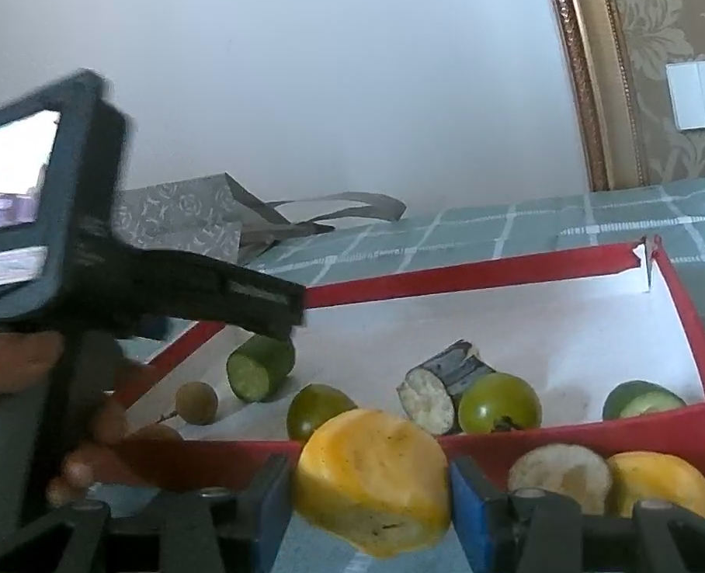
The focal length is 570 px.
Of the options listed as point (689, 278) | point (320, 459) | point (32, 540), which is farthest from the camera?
point (689, 278)

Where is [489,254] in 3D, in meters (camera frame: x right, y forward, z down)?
(0.123, 0.513, -0.030)

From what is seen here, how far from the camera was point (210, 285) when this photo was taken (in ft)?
0.759

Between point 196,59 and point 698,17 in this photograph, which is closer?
point 698,17

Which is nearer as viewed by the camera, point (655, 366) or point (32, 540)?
point (32, 540)

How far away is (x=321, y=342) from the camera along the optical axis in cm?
39.7

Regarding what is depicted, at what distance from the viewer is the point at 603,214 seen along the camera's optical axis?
0.553 meters

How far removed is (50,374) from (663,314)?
303 mm

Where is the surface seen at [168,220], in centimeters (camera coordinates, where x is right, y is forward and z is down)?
(-22.8, 69.4, -8.3)

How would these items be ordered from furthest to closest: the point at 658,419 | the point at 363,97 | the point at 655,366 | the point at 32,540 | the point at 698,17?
the point at 363,97 > the point at 698,17 > the point at 655,366 > the point at 658,419 > the point at 32,540

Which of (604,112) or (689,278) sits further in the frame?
(604,112)

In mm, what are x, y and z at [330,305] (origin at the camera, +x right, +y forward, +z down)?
(-16, 415, 13)

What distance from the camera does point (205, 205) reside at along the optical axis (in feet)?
2.218

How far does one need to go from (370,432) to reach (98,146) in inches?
5.23

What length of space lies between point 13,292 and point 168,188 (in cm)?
54.3

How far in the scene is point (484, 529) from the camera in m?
0.089

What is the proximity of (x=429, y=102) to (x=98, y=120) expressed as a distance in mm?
726

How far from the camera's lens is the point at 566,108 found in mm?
777

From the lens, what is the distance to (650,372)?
0.254 metres

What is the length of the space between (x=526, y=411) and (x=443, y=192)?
688 millimetres

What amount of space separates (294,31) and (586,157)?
492mm

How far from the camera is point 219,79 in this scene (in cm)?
93.4

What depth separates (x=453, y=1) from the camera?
776 millimetres
